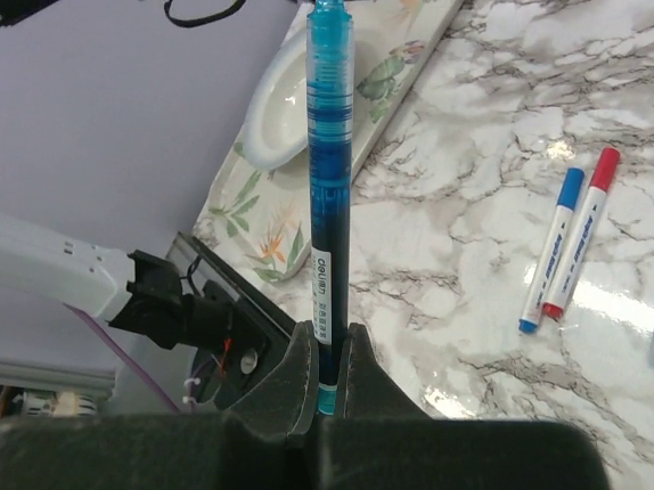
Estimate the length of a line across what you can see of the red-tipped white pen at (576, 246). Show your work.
Actual size ≈ 12.4 cm
Opposite edges: (550, 315), (613, 148)
Apparent size = √((613 − 550)² + (315 − 148)²) = 178 px
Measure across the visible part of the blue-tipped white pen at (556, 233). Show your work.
Actual size ≈ 12.4 cm
Opposite edges: (525, 333), (577, 169)
Apparent size = √((577 − 525)² + (333 − 169)²) = 172 px
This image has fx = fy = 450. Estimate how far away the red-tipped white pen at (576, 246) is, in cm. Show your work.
Distance = focal length × actual size / apparent size = 450 × 12.4 / 178 = 31.3 cm
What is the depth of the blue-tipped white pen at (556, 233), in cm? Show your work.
Distance = focal length × actual size / apparent size = 450 × 12.4 / 172 = 32.4 cm
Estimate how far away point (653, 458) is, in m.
0.245
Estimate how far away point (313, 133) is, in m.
0.095
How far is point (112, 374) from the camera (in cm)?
79.9
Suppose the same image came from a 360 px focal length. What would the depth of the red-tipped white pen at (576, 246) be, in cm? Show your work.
Distance = focal length × actual size / apparent size = 360 × 12.4 / 178 = 25.1 cm
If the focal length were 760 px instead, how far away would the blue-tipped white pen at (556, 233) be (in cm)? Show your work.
Distance = focal length × actual size / apparent size = 760 × 12.4 / 172 = 54.8 cm
